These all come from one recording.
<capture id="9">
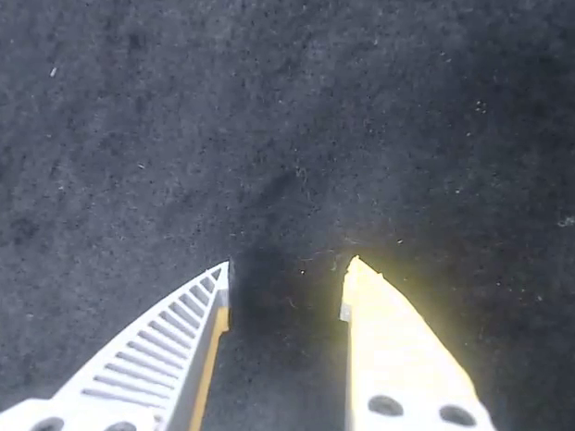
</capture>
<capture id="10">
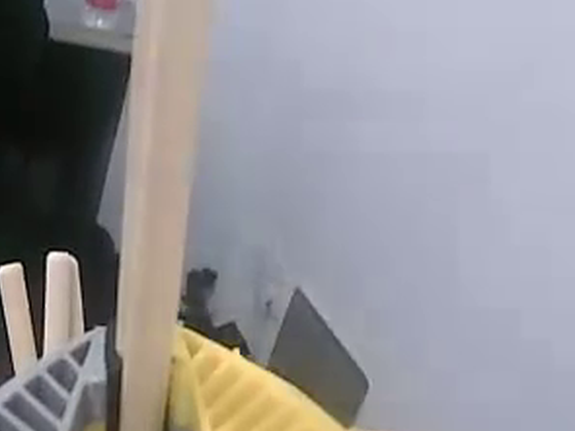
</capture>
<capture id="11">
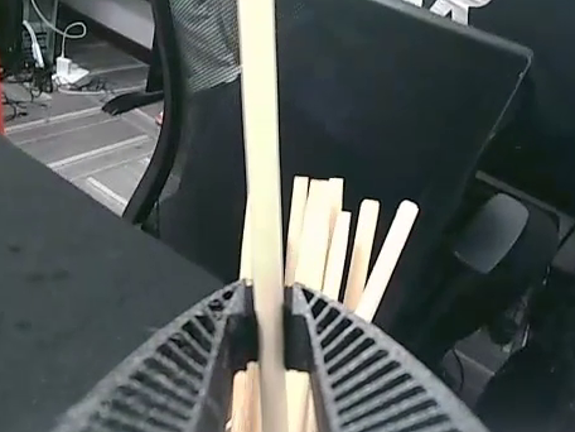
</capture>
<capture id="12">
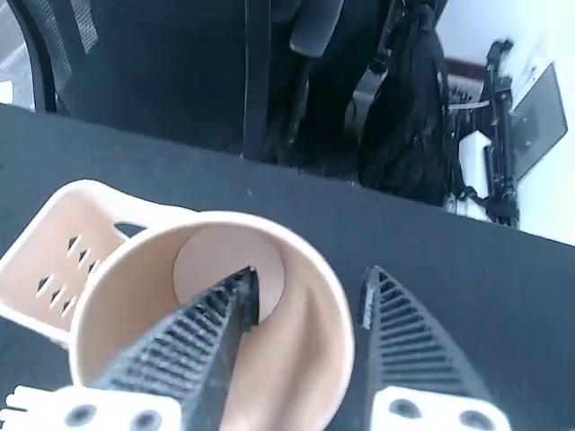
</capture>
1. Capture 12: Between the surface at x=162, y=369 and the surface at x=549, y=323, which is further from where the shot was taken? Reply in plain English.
The more distant is the surface at x=549, y=323.
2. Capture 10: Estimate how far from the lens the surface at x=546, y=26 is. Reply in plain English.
Roughly 84.4 cm.
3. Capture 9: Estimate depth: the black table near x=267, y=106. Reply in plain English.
I'd say 13.0 cm.
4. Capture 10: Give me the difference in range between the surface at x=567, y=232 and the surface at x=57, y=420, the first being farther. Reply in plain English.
Roughly 71.8 cm.
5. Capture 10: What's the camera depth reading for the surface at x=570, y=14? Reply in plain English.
The depth is 82.2 cm.
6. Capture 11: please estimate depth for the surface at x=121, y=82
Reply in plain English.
Depth: 143.3 cm.
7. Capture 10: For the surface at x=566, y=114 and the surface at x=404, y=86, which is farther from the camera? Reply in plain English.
It would be the surface at x=404, y=86.
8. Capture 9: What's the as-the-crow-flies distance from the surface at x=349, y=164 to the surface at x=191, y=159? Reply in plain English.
roughly 4.9 cm
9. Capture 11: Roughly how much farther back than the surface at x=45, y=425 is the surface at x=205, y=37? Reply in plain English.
About 24.8 cm further away.
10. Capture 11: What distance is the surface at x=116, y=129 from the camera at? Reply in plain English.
Roughly 127.4 cm.
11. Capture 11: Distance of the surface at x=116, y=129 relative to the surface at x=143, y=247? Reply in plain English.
Best guess: 92.6 cm.
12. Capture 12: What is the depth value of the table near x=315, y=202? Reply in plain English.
It's 38.9 cm away.
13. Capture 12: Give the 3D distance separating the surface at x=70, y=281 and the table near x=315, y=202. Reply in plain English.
That's roughly 22.5 cm.
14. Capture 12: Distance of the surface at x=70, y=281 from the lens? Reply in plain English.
The surface at x=70, y=281 sits about 22.5 cm away.
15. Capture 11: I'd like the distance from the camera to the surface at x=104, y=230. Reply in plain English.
Depth: 41.8 cm.
